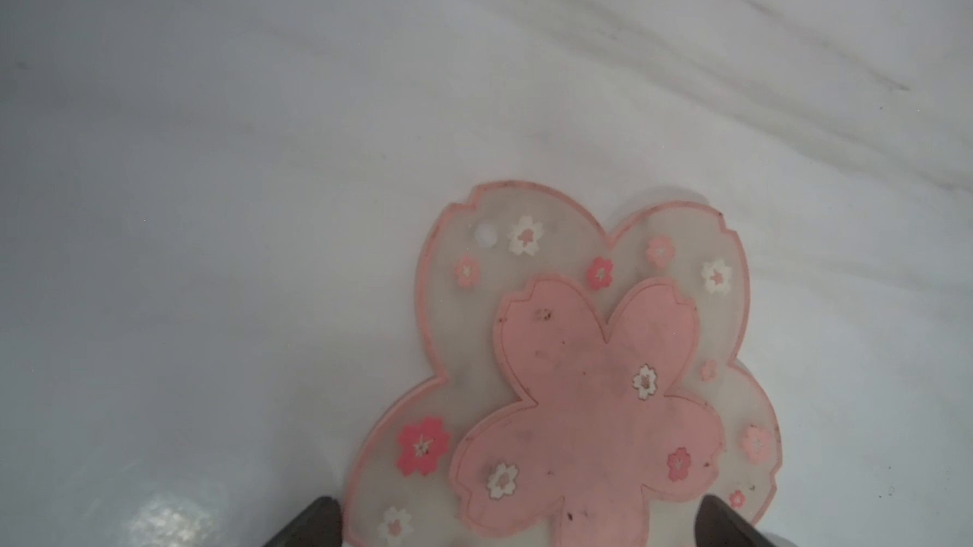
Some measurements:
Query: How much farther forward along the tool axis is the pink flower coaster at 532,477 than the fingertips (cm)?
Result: 2.0 cm
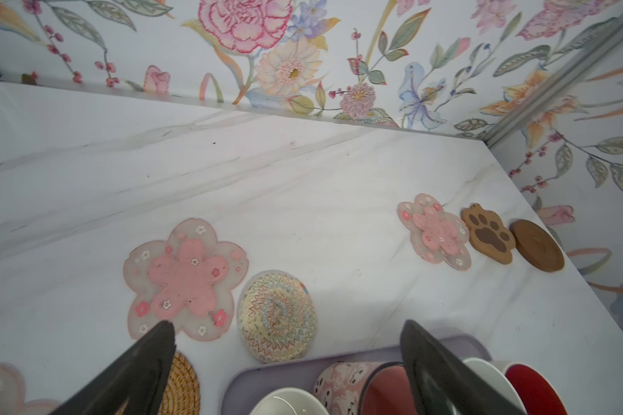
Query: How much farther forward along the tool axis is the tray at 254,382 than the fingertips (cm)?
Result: 9.0 cm
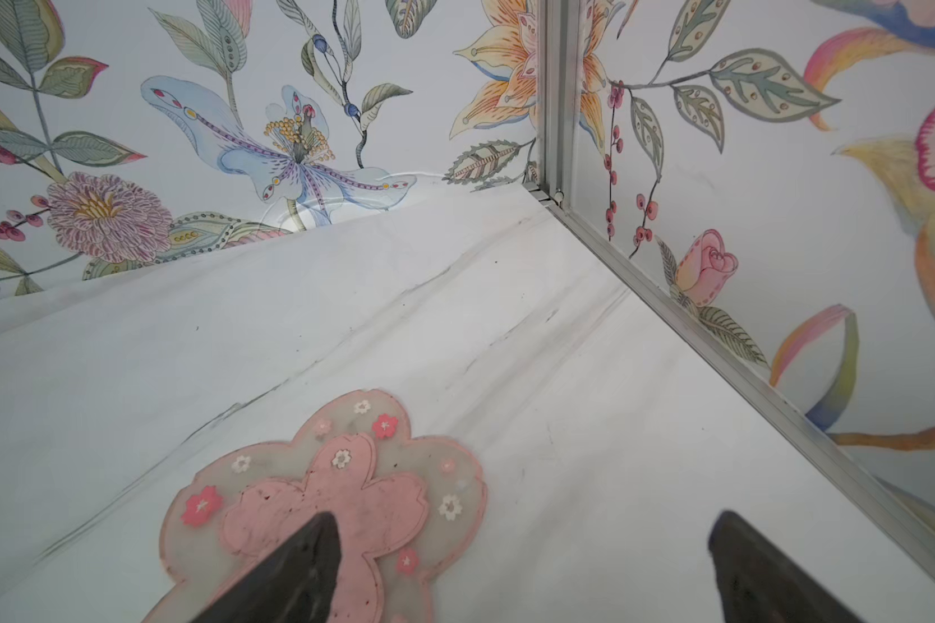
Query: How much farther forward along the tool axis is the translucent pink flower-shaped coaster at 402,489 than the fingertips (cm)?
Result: 7.4 cm
